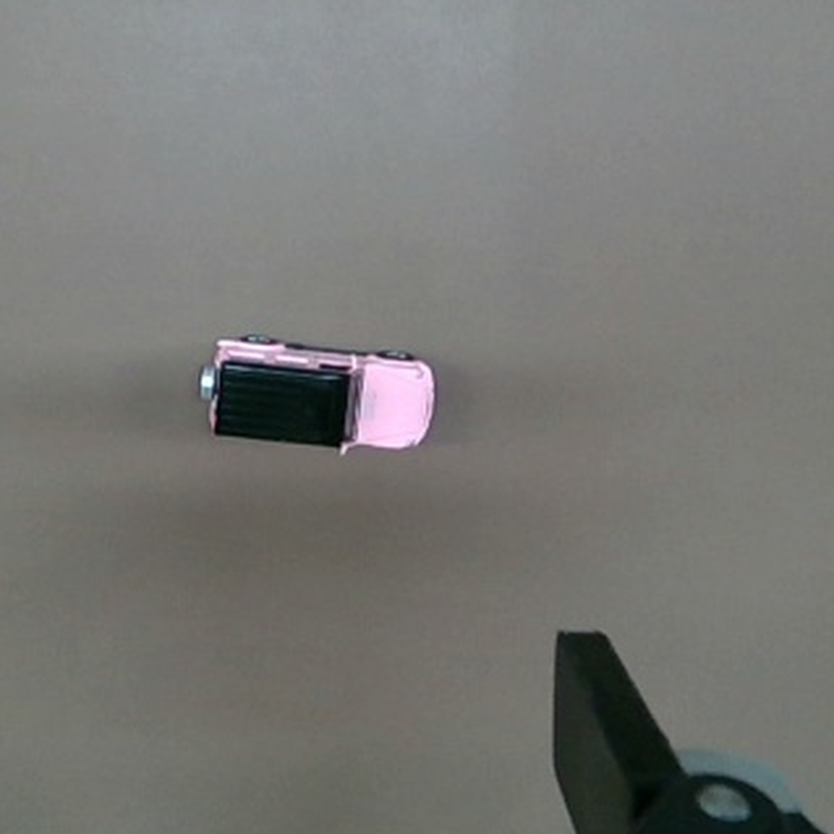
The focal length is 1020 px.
Could you tell me how long the toy near (270, 390) is in the real world (mm)? -> My estimate is 132 mm.
camera to the toy near (270, 390) distance pls
(Unit: mm) -> The camera is 551 mm from the toy near (270, 390).
The toy near (270, 390) — how wide is it in reality (mm)? -> The toy near (270, 390): about 52 mm.
